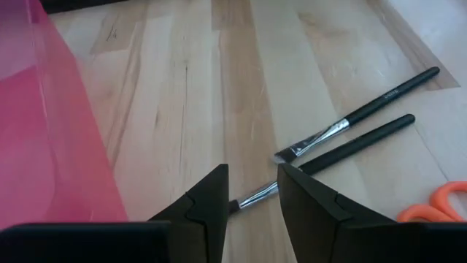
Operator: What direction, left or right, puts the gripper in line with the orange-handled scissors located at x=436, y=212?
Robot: Right.
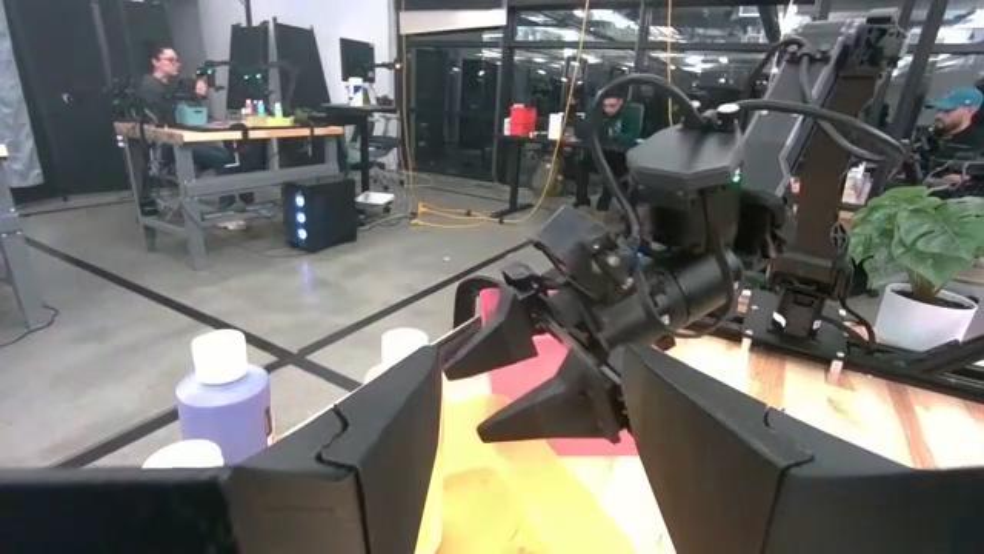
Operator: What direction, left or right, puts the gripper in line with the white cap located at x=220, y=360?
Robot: Left.
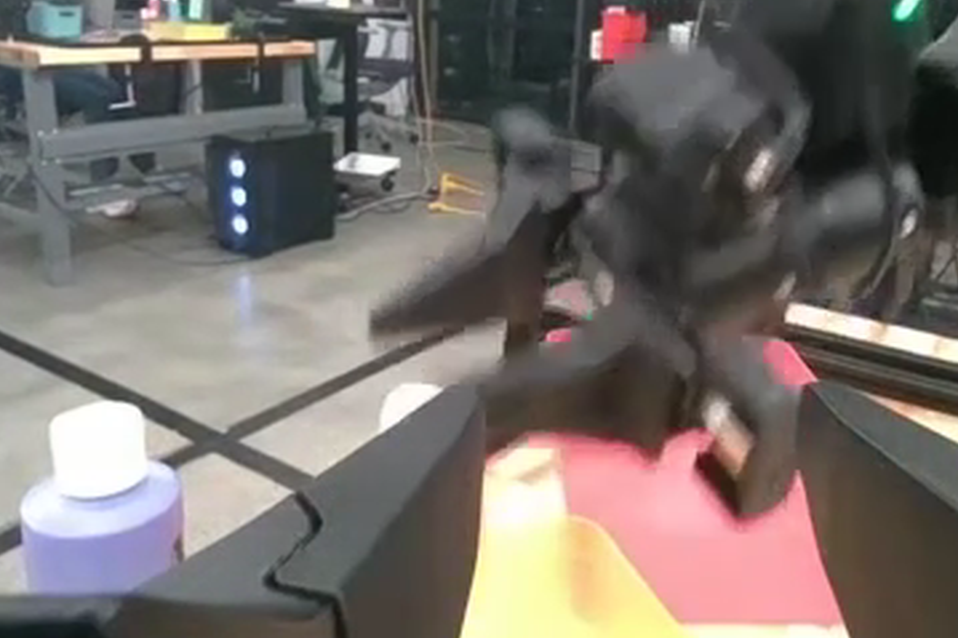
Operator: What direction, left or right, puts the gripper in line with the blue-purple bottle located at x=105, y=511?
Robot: Left.
